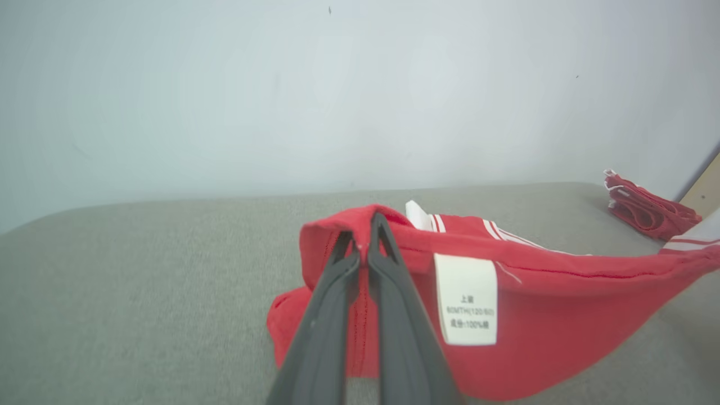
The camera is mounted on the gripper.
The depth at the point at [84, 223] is 0.32 meters.
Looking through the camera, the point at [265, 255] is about 0.29 meters away.
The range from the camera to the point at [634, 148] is 0.80 meters.
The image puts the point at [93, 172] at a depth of 0.44 meters.
